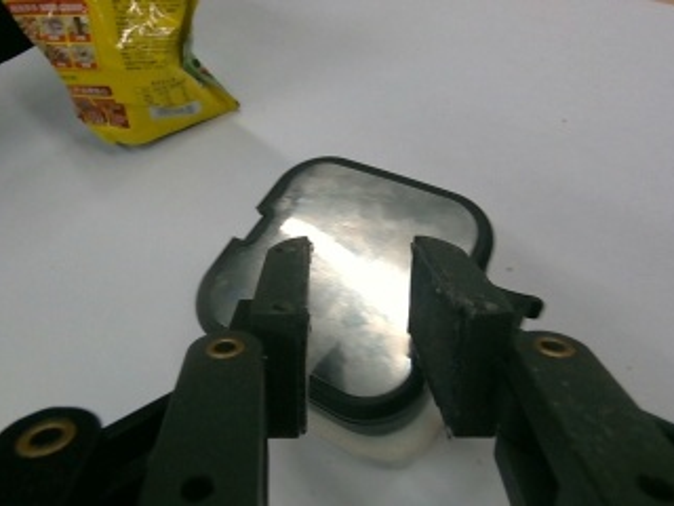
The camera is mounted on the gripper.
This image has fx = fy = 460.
Would you say the spot at pixel (477, 395) is behind the spot at pixel (159, 302), depth-wise, from the camera's view? Answer yes or no.
No.
Would you say the spot at pixel (276, 24) is behind the spot at pixel (544, 205), depth-wise, from the camera's view? Answer yes or no.
Yes.
Would you say the spot at pixel (481, 407) is behind the spot at pixel (672, 95), depth-wise, from the camera's view? Answer yes or no.
No.
What distance is there between the spot at pixel (159, 302) and the spot at pixel (481, 407)?
207 mm.
Find the distance between the spot at pixel (108, 222) and the spot at pixel (544, 205).
257 mm.
Less than 200 mm between the lens and the spot at pixel (108, 222)? Answer yes or no.
No.
What's the as-the-crow-flies distance from the spot at pixel (276, 24) to the spot at pixel (477, 395)?
379 mm.
